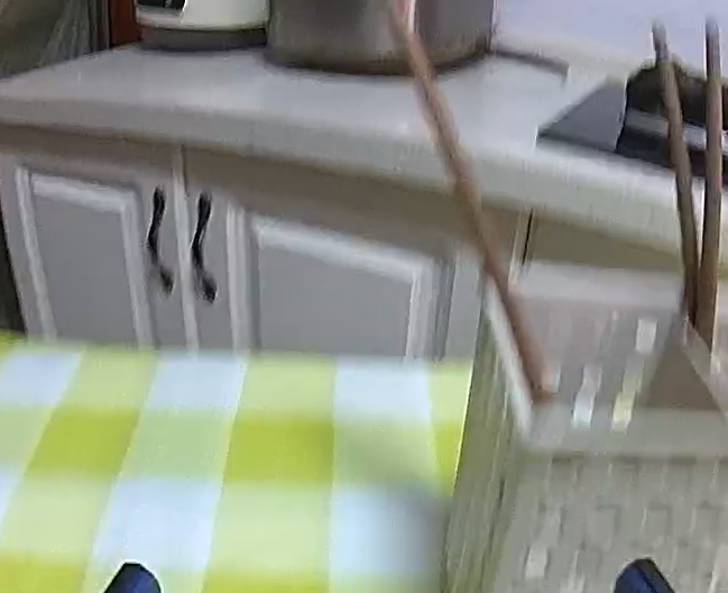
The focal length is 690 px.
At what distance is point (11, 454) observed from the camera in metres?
0.35

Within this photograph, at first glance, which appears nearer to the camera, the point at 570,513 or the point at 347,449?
the point at 570,513

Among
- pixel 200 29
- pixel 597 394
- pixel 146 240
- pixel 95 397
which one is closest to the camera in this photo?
pixel 597 394

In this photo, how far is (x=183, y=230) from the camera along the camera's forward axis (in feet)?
2.56

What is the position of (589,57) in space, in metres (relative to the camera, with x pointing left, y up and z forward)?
(-0.350, 0.388, 1.018)

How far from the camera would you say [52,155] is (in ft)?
2.74

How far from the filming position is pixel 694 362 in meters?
0.22

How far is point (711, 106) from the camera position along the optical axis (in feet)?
0.71

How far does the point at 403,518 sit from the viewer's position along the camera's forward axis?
326 millimetres

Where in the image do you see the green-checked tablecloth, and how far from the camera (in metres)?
(123, 510), 0.320 metres

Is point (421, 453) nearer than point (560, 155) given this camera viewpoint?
Yes

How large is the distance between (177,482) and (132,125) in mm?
502

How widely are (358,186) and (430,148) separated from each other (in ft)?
0.33

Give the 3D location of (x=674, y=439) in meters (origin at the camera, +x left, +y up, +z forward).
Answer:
(-0.080, -0.035, 0.163)

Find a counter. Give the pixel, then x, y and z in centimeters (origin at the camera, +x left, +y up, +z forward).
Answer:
(280, 106), at (8.3, 19.2, 67.6)

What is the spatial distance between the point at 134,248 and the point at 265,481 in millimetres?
566

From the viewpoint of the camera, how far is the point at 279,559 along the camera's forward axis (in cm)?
29.9

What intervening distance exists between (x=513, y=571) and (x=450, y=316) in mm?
488

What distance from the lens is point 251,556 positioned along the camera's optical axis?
11.82 inches

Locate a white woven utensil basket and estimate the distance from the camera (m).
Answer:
[617,543], 0.183 m
